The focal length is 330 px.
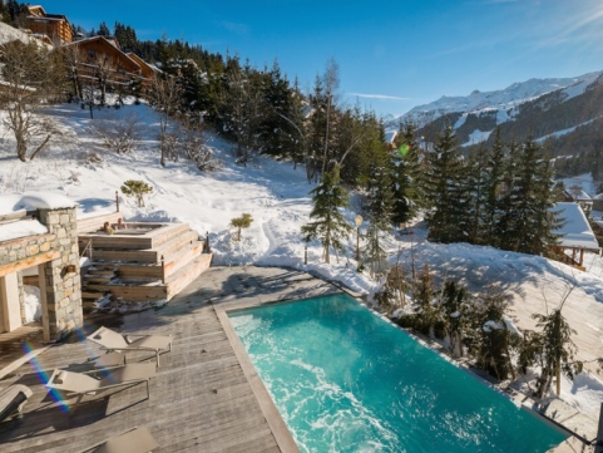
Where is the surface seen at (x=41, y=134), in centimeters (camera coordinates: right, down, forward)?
(-1467, -526, 1914)

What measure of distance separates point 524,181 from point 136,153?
25.0m

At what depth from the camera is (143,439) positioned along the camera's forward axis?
3906 millimetres

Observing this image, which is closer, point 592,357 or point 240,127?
point 592,357

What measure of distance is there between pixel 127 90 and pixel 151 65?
6.57m

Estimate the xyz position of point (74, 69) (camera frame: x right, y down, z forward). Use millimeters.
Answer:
(-19555, -13644, 28724)

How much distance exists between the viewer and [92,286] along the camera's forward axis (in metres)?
8.47

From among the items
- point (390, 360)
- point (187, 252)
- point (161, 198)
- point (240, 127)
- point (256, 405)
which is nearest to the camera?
point (256, 405)

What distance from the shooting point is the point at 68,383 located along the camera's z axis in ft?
15.7

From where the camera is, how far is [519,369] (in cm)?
598

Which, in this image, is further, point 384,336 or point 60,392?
point 384,336

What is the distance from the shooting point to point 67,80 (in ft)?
92.7

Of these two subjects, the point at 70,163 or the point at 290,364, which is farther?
the point at 70,163

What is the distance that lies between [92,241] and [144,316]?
8.26 feet

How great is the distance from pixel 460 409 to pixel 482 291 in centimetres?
700

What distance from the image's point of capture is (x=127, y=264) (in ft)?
28.4

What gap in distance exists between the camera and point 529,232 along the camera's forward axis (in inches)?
735

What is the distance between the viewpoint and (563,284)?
12550 mm

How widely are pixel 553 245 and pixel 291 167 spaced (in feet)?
67.2

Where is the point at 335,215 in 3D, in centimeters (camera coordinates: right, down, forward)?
(128, -45, 1222)

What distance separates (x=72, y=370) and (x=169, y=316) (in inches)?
92.2

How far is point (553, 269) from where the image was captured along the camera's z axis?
13777 mm

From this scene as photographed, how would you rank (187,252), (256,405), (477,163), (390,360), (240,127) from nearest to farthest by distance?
(256,405) < (390,360) < (187,252) < (477,163) < (240,127)
